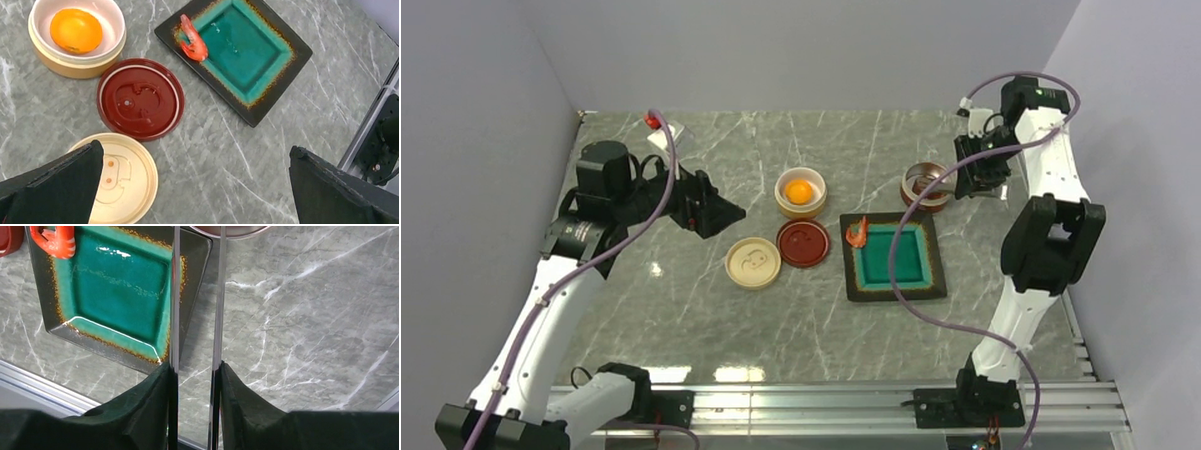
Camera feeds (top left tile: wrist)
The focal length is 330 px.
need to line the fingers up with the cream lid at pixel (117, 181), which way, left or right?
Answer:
left
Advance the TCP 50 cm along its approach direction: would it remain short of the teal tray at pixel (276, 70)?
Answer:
No.
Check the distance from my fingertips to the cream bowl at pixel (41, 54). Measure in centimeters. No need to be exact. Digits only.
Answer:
32
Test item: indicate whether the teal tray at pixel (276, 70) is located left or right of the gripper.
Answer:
right
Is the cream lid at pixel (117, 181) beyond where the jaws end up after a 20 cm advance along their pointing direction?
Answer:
No.
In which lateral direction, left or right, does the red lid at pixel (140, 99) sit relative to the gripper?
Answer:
left
